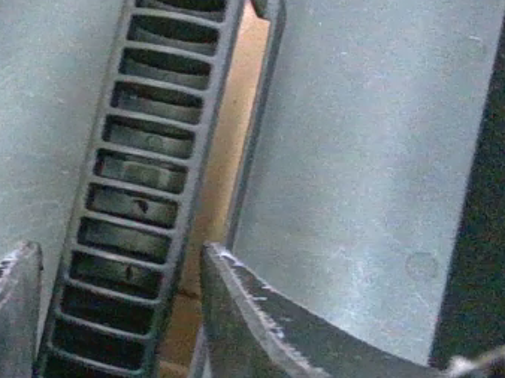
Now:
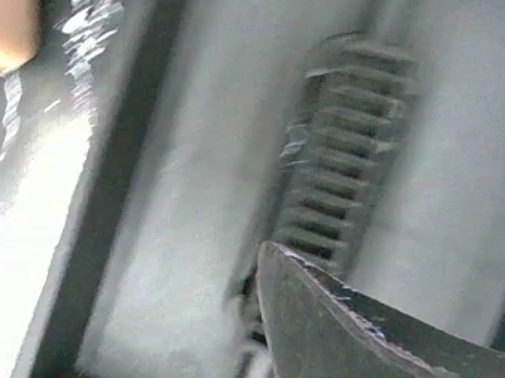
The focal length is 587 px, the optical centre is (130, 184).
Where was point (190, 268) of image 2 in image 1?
out of view
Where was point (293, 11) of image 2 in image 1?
out of view
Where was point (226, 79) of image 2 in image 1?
out of view
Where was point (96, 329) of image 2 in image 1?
out of view
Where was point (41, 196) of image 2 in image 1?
out of view
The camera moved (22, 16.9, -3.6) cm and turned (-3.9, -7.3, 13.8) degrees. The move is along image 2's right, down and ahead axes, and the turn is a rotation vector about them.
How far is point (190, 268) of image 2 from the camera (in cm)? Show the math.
In image 1: out of view, so can't triangulate
Depth ≈ 29.0 cm
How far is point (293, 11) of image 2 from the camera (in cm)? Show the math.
In image 1: out of view, so can't triangulate
Depth ≈ 27.1 cm
